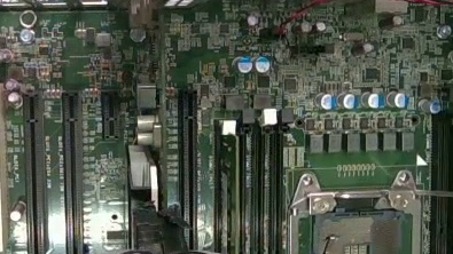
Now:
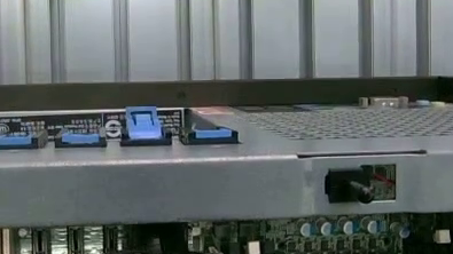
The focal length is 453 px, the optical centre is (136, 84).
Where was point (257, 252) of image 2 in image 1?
[273, 121]
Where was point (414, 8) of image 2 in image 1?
out of view
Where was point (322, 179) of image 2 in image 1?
out of view
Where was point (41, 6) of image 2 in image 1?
out of view
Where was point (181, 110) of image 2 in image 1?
out of view
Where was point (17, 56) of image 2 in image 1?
out of view
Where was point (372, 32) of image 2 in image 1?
out of view
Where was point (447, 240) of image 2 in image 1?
out of view
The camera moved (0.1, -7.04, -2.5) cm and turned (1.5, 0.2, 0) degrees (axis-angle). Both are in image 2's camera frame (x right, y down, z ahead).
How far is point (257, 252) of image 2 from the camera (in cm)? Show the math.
Same point in image 1: (273, 121)
Lens distortion: small
With the camera's turn undone = (273, 121) rotated by (-1.5, -0.2, 0) degrees = (272, 133)
Shift in y = 133 - 252 = -119 px
Pixels from centre = 133 - 84 = 49 px
Depth = (focal length * move down - pixels from centre * move ahead) / shift = (453 * (-7.04) - 49 * (-2.5)) / (-119) = (-3189.12 - (-122.5)) / (-119) = -3066.62 / (-119) = 25.8 cm
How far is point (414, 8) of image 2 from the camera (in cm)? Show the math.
Same point in image 1: out of view, so can't triangulate
Depth: about 29.5 cm
